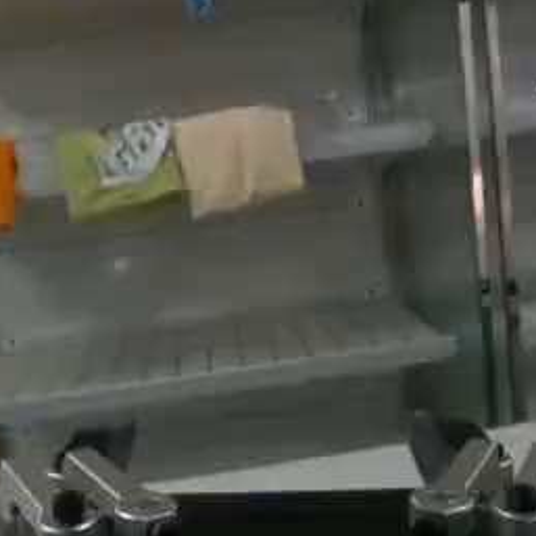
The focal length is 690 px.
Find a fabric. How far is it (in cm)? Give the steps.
Location: (236, 147)
Opposite edges: (182, 169), (297, 145)
Span in the image = √((297 − 182)² + (169 − 145)²) = 117 px
True span ≈ 18.9 cm
Depth = focal length × true span ÷ span in the image = 690 × 18.9 ÷ 117 = 111.5 cm
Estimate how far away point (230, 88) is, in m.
1.497
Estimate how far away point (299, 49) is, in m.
1.491
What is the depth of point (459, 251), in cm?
114.4
